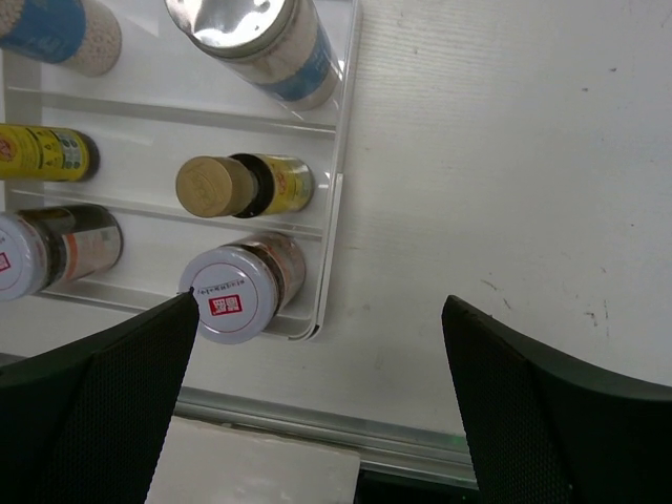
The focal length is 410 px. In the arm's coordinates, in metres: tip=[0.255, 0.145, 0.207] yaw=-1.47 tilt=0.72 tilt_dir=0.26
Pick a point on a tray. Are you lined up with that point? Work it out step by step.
Tray: pixel (169, 105)
Spot straight below the gripper: (360, 236)
Error right in the picture ≈ -0.158 m
Error up in the picture ≈ 0.104 m
Picture right, in the arm's axes = (cos(yaw), sin(yaw)) = (cos(-1.47), sin(-1.47)) = (0.101, -0.995)
Picture up, in the arm's axes = (-sin(yaw), cos(yaw)) = (0.995, 0.101)
Move = error right × picture right + error up × picture up = -0.158 × (0.101, -0.995) + 0.104 × (0.995, 0.101) = (0.088, 0.168) m
New position = tip + move = (0.255, 0.145) + (0.088, 0.168) = (0.343, 0.313) m
Distance to move = √(0.088² + 0.168²) = 0.190 m
Lined up (within 0.02 m)? 0.190 ≥ 0.02, so no
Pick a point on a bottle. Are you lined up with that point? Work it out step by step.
Bottle: pixel (49, 154)
Spot straight below the gripper: (360, 236)
Error right in the picture ≈ -0.226 m
Error up in the picture ≈ 0.062 m
Picture right, in the arm's axes = (cos(yaw), sin(yaw)) = (cos(-1.47), sin(-1.47)) = (0.101, -0.995)
Picture up, in the arm's axes = (-sin(yaw), cos(yaw)) = (0.995, 0.101)
Move = error right × picture right + error up × picture up = -0.226 × (0.101, -0.995) + 0.062 × (0.995, 0.101) = (0.039, 0.231) m
New position = tip + move = (0.255, 0.145) + (0.039, 0.231) = (0.294, 0.376) m
Distance to move = √(0.039² + 0.231²) = 0.234 m
Lined up (within 0.02 m)? 0.234 ≥ 0.02, so no
